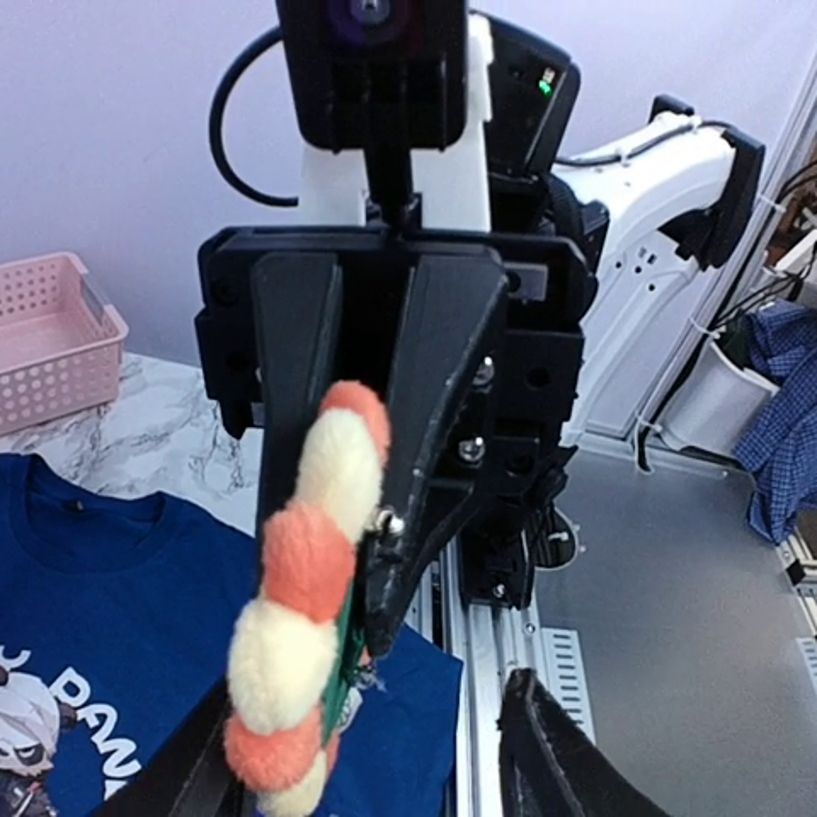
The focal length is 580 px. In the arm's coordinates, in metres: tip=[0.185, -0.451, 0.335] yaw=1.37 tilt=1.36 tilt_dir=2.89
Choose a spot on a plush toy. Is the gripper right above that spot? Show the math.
Plush toy: pixel (288, 651)
Where the gripper would land: below the image
Offset right in the image ≈ -0.019 m
Offset up in the image ≈ -0.012 m (measured parallel to the ground, though from here the point appears above the landing spot)
Image right, in the arm's axes = (cos(yaw), sin(yaw)) = (cos(1.37), sin(1.37)) = (0.199, 0.980)
Image up, in the arm's axes = (-sin(yaw), cos(yaw)) = (-0.980, 0.199)
Move = offset right · image right + offset up · image up = -0.019 · (0.199, 0.980) + (-0.012) · (-0.980, 0.199) = (0.008, -0.021) m
Goal = tip + move = (0.185, -0.451) + (0.008, -0.021) = (0.193, -0.472) m
Distance to move = √(0.008² + (-0.021)²) = 0.022 m
Lined up (within 0.02 m)? 0.022 ≥ 0.02, so no
